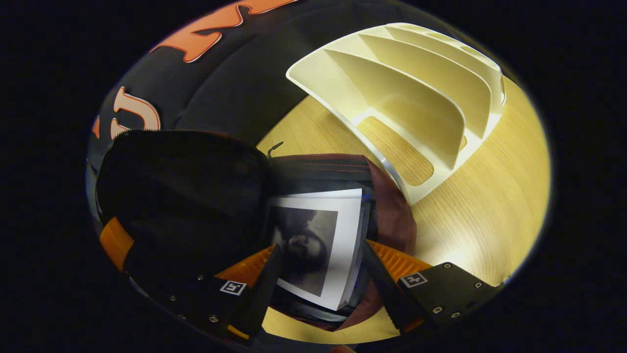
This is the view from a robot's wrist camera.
[request] Which is further into the scene, pixel (377, 242) or pixel (391, 260)?
[reply] pixel (377, 242)
[request] Which is further into the scene, pixel (251, 126) or pixel (317, 64)?
[reply] pixel (251, 126)
[request] Which is further into the scene, pixel (290, 106) or pixel (260, 86)?
[reply] pixel (290, 106)
[request] Quick sanity check: pixel (257, 285) more than 3 cm out from the camera?
[reply] yes
[request] Calculate the distance from pixel (290, 106) to pixel (257, 285). No need to be exact.
[reply] about 48 cm
[request] Measure how far pixel (317, 64) and pixel (391, 260) are from each other. No need to be exact.
[reply] about 29 cm
[request] Could you work out the distance between pixel (377, 242) and pixel (260, 86)? No need to be exact.
[reply] about 45 cm
